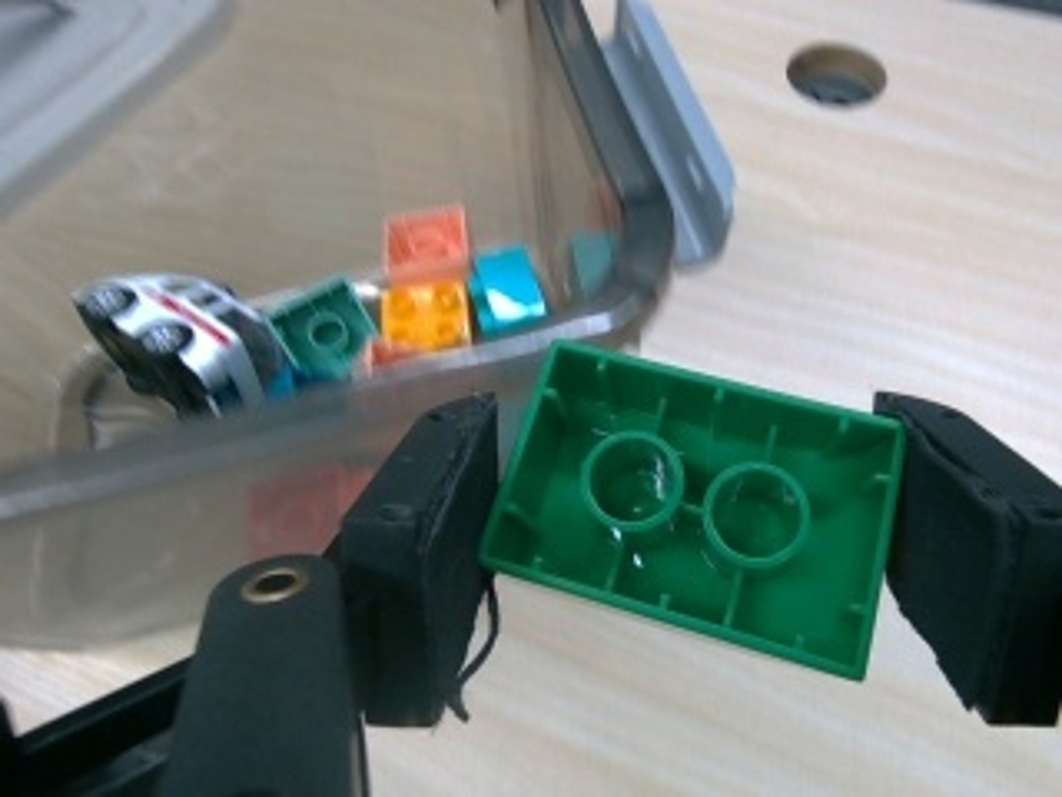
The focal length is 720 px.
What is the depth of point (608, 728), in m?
0.217
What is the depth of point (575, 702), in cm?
22.1
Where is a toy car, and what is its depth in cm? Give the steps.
Position in the image: (187, 340)
Endpoints: (101, 345), (280, 345)
Span in pixels = 280 - 101 = 179 px
True span ~ 6.2 cm
Depth = focal length * true span / span in pixels = 720 * 6.2 / 179 = 24.9 cm
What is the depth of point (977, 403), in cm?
26.7
